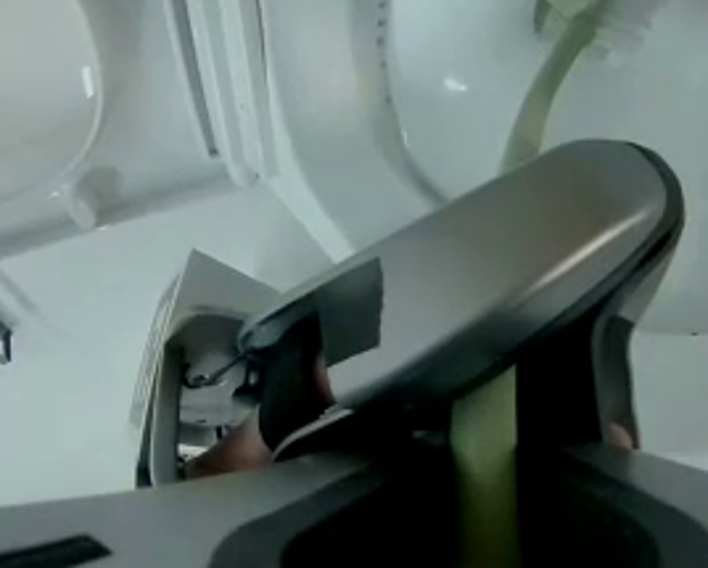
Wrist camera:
in the picture how much farther away the spot at (294,54) is than the spot at (674,376)
(Unit: centimeters) Just the number. -> 17.1
How far back from the lens is the spot at (487,431) in centimeters? Just the number. -> 9.3
I'd like to know which is nearer the camera: the spot at (363,25) or the spot at (661,384). -> spot at (661,384)
Am I right that the spot at (661,392) is closer to the camera than the spot at (492,6), or not? Reply YES or NO. -> YES.
